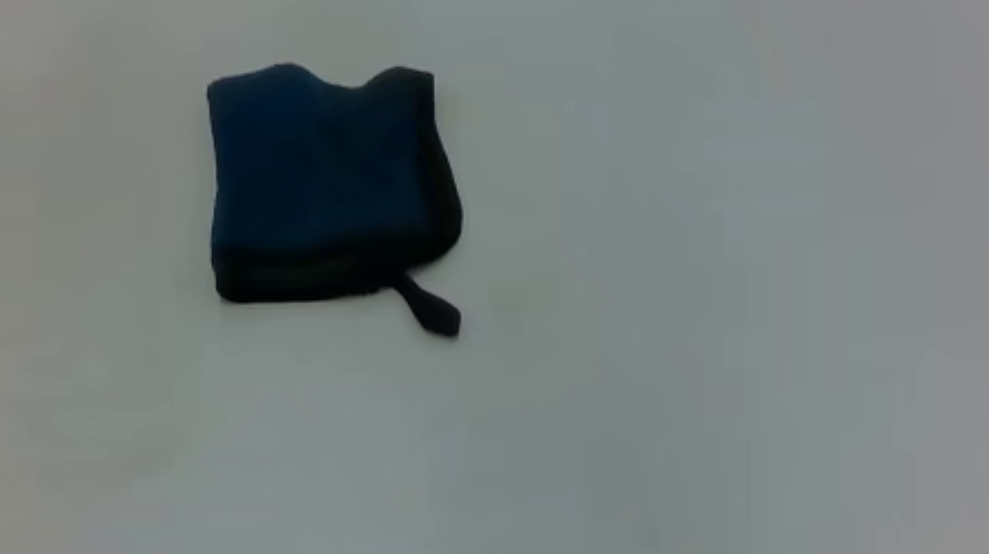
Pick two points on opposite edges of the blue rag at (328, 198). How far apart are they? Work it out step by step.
Physical size: about 10.8 cm
Endpoints: (214, 196), (459, 202)
Apparent size = sqrt((459 - 214)^2 + (202 - 196)^2) = 245 px
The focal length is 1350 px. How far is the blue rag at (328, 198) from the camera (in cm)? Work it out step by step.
Depth = focal length * physical size / apparent size = 1350 * 10.8 / 245 = 59.5 cm
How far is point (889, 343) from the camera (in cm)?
56.0
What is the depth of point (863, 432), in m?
0.537
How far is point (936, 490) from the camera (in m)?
0.523
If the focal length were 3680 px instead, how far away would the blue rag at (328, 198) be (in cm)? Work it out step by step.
Depth = focal length * physical size / apparent size = 3680 * 10.8 / 245 = 162.2 cm
